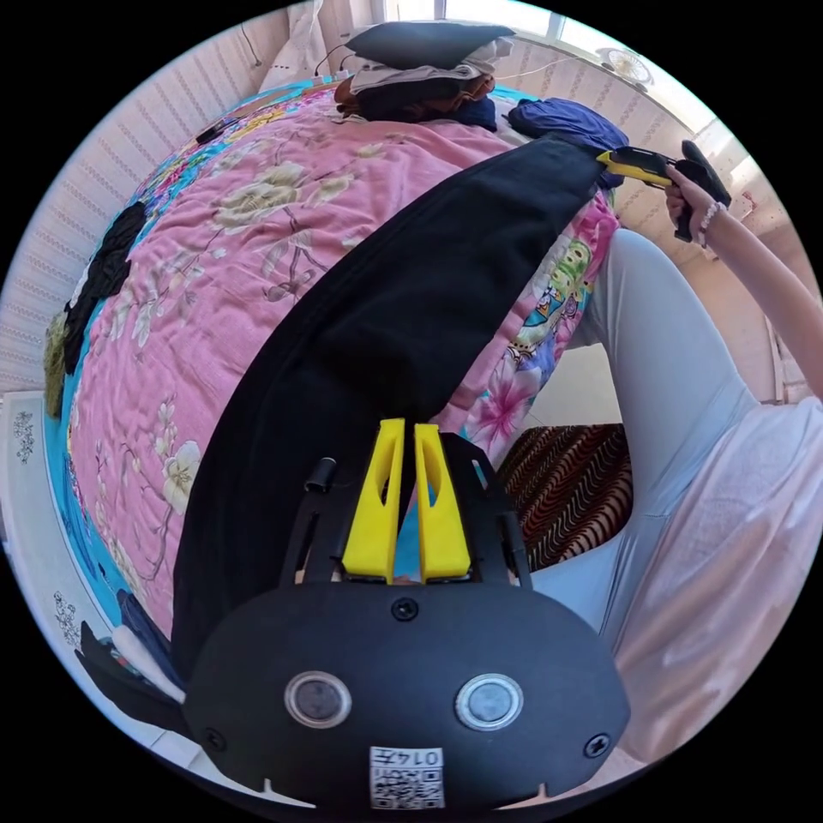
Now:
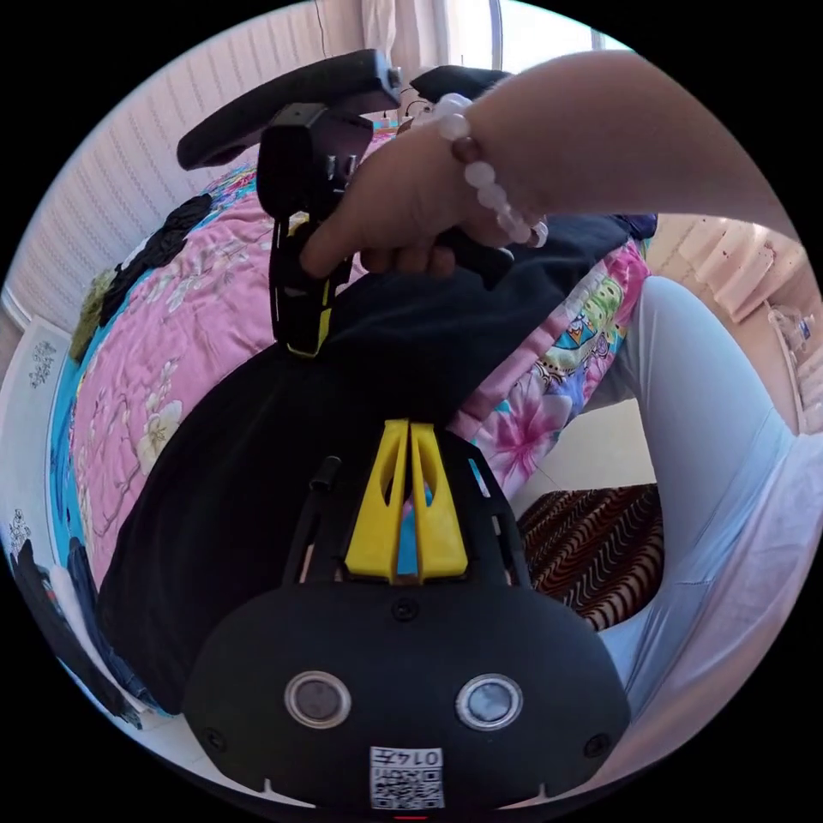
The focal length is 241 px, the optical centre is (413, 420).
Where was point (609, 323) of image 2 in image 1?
[577, 283]
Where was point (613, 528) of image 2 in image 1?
[589, 464]
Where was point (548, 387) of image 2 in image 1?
[519, 365]
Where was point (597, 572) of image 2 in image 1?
[578, 502]
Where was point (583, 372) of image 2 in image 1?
[553, 336]
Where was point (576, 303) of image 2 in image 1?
[543, 278]
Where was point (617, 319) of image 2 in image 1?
[586, 276]
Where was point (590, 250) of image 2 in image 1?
[558, 212]
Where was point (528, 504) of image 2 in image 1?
[514, 439]
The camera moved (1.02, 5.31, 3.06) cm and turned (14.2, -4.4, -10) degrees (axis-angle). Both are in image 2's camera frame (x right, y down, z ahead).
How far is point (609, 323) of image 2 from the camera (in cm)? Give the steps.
In image 1: (577, 283)
Lens distortion: too large to triangulate
Depth by eye ~ 24.6 cm
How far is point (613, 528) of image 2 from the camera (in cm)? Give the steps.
In image 1: (589, 464)
Lens distortion: too large to triangulate
Depth by eye ~ 26.3 cm
